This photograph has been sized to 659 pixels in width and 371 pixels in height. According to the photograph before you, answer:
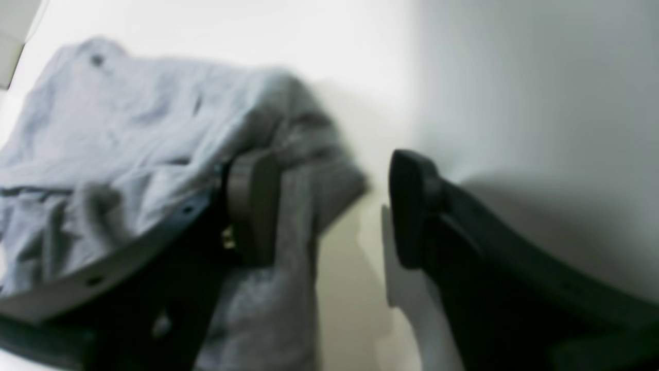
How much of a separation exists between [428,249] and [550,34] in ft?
0.39

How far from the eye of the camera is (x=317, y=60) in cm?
17.6

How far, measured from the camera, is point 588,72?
0.12m

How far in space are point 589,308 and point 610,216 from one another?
8.6 cm

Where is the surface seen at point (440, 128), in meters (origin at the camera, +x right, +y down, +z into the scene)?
(0.053, -0.028, 0.136)

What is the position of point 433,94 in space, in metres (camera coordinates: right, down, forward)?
(0.052, -0.046, 0.141)

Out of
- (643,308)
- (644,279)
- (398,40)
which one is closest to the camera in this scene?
(643,308)

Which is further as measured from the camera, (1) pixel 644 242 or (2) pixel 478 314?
(1) pixel 644 242

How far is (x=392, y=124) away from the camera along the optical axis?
0.482ft

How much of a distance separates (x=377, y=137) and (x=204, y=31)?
18.3 cm

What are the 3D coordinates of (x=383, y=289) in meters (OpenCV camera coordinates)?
(0.025, 0.048, 0.130)

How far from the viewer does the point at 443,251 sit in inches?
3.01

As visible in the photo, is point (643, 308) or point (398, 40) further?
point (398, 40)

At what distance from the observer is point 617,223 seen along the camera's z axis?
0.10m

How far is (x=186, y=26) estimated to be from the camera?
0.24 m

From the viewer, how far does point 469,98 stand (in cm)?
13.4

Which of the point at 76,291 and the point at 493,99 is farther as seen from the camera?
the point at 493,99

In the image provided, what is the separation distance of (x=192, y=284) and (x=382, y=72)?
0.14 m

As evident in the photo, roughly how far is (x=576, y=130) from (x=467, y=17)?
0.247 feet

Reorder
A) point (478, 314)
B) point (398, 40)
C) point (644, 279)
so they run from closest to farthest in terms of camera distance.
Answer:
point (478, 314) < point (644, 279) < point (398, 40)

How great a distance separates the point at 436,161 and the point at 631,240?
74 mm

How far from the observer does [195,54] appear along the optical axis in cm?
22.1

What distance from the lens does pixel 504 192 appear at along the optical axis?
0.12m
